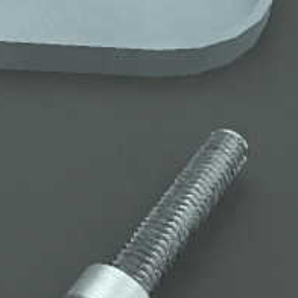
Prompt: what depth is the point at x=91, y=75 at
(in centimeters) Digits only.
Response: 24.7

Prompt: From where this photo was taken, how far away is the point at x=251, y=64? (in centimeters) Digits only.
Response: 25.8

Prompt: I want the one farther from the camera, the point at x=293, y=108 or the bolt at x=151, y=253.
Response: point at x=293, y=108

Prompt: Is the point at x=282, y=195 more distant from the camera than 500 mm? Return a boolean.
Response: false

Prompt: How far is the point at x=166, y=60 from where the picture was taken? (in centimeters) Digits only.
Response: 24.5

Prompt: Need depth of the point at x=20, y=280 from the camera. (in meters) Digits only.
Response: 0.198

